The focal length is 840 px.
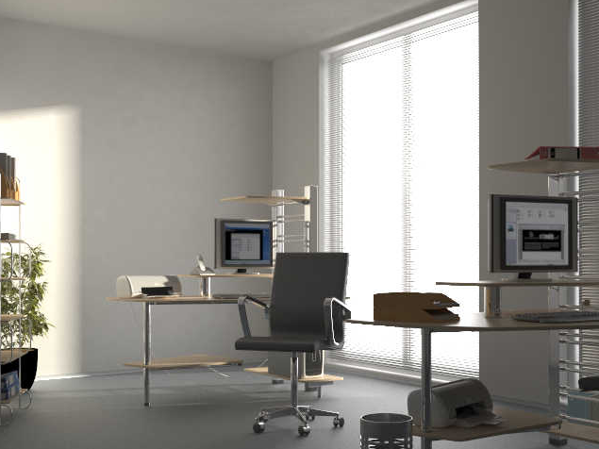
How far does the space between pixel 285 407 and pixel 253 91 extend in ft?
13.5

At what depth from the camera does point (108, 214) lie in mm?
7438

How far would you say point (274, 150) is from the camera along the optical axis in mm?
8386

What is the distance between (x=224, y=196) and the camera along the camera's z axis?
8.10 meters

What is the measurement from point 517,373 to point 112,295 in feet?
11.8

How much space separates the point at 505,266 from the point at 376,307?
753 mm

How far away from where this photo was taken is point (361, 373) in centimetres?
713

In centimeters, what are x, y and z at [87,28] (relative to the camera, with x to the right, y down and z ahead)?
(-182, -168, 734)

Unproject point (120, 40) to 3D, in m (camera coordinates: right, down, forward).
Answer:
(-1.59, -1.63, 7.56)

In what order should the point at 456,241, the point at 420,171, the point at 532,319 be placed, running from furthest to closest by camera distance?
the point at 420,171 → the point at 456,241 → the point at 532,319

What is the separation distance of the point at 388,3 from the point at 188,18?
65.6 inches

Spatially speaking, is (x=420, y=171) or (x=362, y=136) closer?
(x=420, y=171)

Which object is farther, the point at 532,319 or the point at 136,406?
the point at 136,406

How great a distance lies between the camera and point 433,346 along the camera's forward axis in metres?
6.69

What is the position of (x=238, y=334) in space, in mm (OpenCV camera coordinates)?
(-595, 1069, 8119)

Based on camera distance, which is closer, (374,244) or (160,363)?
(160,363)

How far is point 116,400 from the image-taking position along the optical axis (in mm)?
5955

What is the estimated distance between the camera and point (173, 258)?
25.5 ft

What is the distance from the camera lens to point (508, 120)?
5868 millimetres

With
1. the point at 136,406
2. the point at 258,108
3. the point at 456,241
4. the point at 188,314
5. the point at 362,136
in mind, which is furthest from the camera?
the point at 258,108

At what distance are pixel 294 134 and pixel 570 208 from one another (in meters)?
4.29

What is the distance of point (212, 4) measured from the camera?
661cm

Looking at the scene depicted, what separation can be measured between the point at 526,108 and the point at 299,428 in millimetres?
2704
